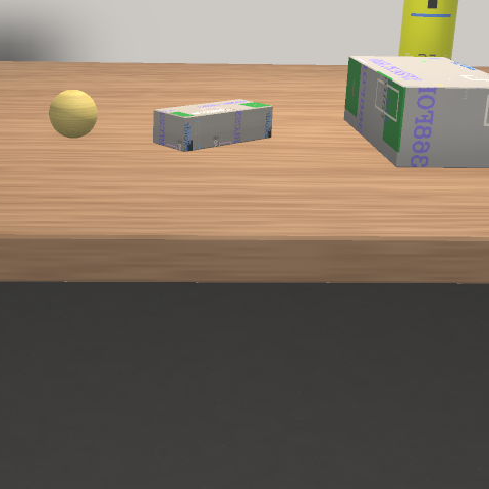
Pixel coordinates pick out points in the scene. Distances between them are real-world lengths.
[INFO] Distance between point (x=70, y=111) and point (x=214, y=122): 0.125 m
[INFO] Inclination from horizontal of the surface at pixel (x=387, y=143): 90°
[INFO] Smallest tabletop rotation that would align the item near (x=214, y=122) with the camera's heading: 46°
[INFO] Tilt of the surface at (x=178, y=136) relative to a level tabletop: 90°
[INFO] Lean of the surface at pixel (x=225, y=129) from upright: 0°
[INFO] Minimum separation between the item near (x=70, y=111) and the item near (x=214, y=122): 0.052 m
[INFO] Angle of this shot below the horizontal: 19°
